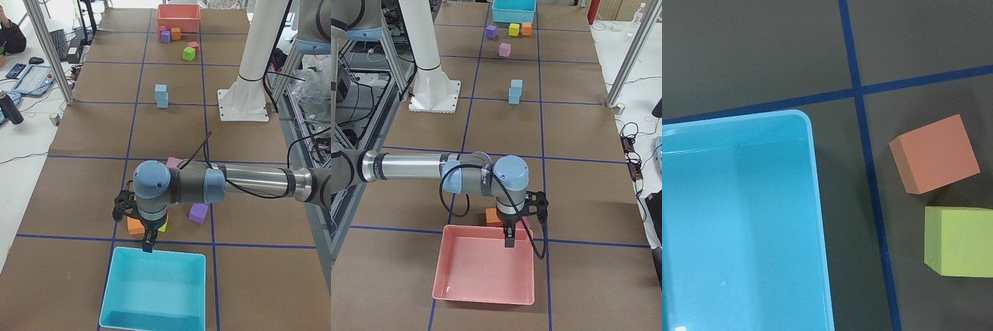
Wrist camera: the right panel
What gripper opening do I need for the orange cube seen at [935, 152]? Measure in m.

Looks like 0.08 m.

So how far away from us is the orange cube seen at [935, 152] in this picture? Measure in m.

I'd estimate 0.34 m.

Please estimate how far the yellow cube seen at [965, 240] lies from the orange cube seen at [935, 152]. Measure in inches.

Best guess: 4 in.

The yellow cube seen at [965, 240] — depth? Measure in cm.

Around 33 cm.

